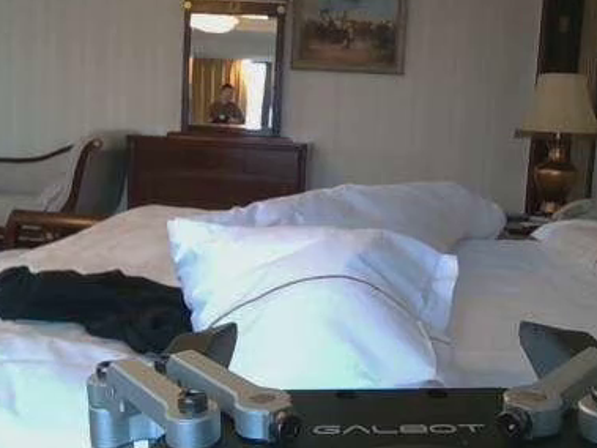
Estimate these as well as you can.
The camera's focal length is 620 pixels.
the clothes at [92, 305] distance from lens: 1.11m
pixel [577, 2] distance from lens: 3.62m
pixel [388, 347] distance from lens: 0.72m
